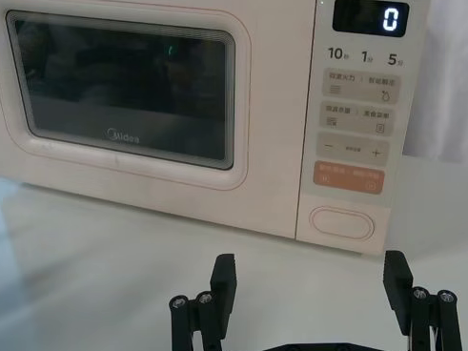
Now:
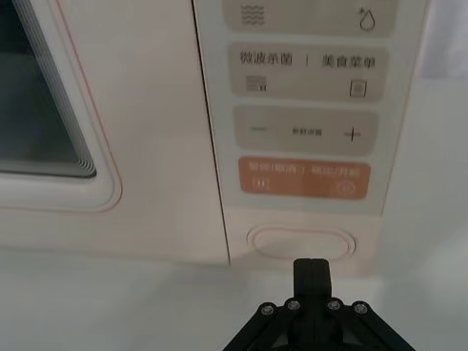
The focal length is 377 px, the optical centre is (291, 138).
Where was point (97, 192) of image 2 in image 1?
[230, 177]
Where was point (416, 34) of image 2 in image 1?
[407, 104]
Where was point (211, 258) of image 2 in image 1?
[284, 232]
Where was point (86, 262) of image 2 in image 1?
[203, 230]
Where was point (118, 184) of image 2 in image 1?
[244, 173]
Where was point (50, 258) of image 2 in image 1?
[182, 225]
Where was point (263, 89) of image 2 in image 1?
[334, 124]
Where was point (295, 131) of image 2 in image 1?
[347, 148]
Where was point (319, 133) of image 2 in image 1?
[359, 150]
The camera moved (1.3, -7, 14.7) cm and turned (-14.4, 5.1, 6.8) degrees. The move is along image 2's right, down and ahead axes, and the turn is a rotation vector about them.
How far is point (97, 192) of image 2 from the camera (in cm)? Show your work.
Match in image 1: (230, 177)
Lens distortion: small
Corrected for the turn = (230, 177) rotated by (14.4, -5.1, -6.8) degrees = (194, 91)
Shift in y = 91 − 192 = -101 px
Pixels from centre = 91 − 138 = -47 px
Depth = (focal length × move down − pixels from centre × move ahead) ÷ shift = (377 × (-7) − (-47) × 14.7) ÷ (-101) = (-2639 − (-690.9)) ÷ (-101) = -1948.1 ÷ (-101) = 19.3 cm
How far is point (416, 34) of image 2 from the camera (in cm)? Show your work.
Match in image 1: (407, 104)
Lens distortion: small
Corrected for the turn = (407, 104) rotated by (14.4, -5.1, -6.8) degrees = (366, -6)
Shift in x = 366 − 416 = -50 px
Pixels from centre = 366 − 291 = 75 px
Depth = (focal length × move right − pixels from centre × move ahead) ÷ shift = (377 × 1.3 − 75 × 14.7) ÷ (-50) = (490.1 − 1102.5) ÷ (-50) = -612.4 ÷ (-50) = 12.2 cm
